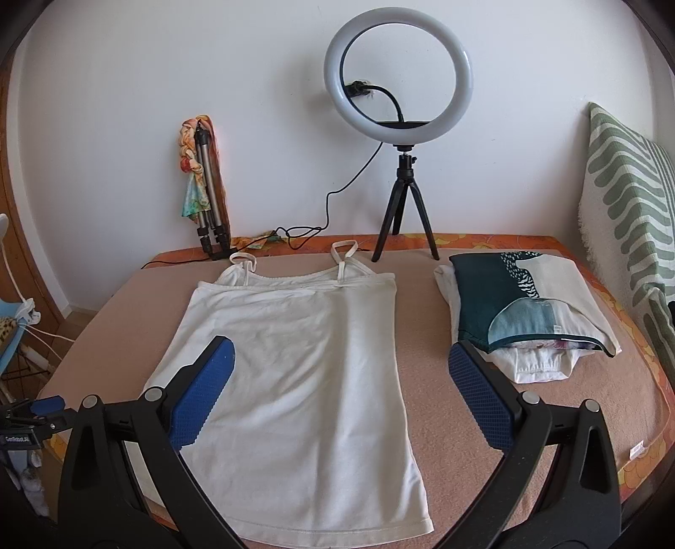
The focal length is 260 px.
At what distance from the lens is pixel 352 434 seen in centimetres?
21.9

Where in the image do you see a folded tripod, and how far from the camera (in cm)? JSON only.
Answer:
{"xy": [207, 186], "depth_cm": 51.4}

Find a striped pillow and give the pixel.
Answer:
(629, 203)

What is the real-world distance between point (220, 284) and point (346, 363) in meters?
0.30

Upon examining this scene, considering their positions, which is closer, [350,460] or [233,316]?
[350,460]

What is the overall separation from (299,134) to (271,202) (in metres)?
0.17

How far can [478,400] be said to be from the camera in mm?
74

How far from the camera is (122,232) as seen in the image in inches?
25.84

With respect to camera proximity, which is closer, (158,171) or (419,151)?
(419,151)

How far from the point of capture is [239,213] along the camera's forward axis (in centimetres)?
60.6

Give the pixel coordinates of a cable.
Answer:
[328, 210]

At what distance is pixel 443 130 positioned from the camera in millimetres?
357

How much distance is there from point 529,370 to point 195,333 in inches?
18.22

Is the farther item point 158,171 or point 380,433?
point 158,171

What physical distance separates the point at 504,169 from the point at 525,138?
103mm

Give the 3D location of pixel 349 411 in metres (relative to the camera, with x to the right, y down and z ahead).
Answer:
(0.010, 0.149, 0.239)

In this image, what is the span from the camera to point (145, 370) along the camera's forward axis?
0.30m

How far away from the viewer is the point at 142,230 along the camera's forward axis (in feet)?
2.12

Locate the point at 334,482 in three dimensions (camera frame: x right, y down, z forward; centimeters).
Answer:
(-0.4, 19.8, 17.9)

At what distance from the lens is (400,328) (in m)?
0.35
